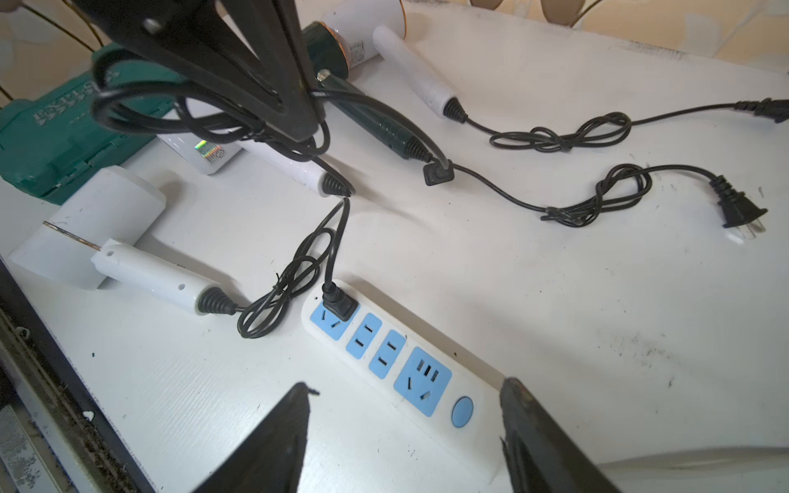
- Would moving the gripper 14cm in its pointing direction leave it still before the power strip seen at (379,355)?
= no
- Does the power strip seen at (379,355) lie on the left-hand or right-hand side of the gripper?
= left
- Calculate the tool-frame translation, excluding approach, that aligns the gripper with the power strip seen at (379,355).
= left by 1.6cm, then down by 8.5cm
